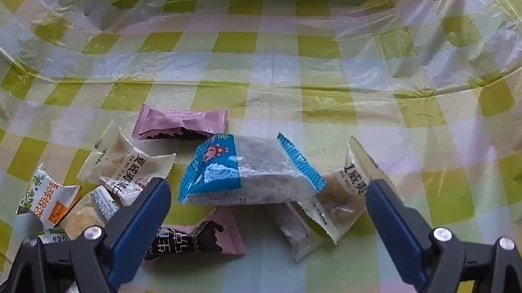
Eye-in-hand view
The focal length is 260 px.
To reach the biscuit packet at pixel <336, 206>, the blue-edged packet at pixel <231, 169> would have to move horizontally in the image, toward the right.
In camera directions, the biscuit packet at pixel <336, 206> must be moved to the beige cracker packet at pixel <115, 163> by 0.174 metres left, 0.026 metres up and 0.009 metres forward.
